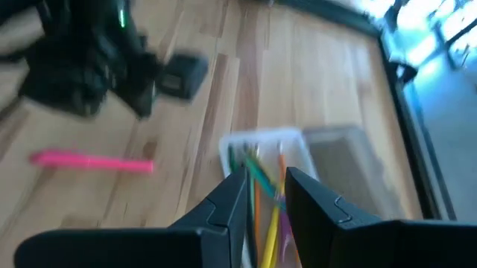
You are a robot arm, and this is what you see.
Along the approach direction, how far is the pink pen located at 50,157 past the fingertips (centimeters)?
15.9 cm
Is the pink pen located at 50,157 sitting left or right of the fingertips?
Left
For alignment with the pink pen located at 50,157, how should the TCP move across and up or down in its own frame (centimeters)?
Left by 23.9 cm and down by 7.0 cm
